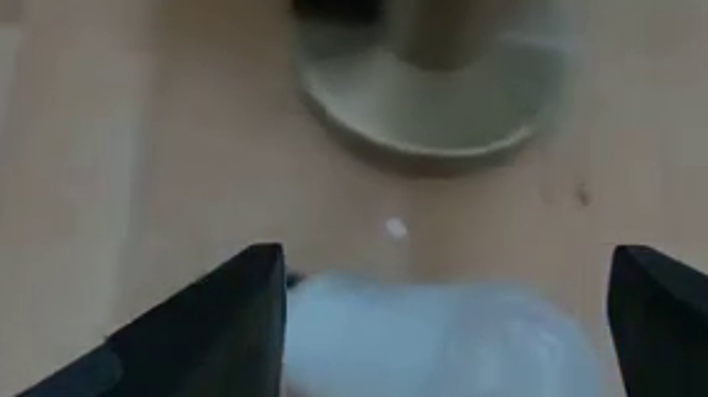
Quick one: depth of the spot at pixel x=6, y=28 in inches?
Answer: About 10.1 inches
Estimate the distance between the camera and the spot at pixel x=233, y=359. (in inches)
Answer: About 3.3 inches
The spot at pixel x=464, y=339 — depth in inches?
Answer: About 7.6 inches
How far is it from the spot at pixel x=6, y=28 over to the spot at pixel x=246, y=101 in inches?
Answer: About 3.2 inches
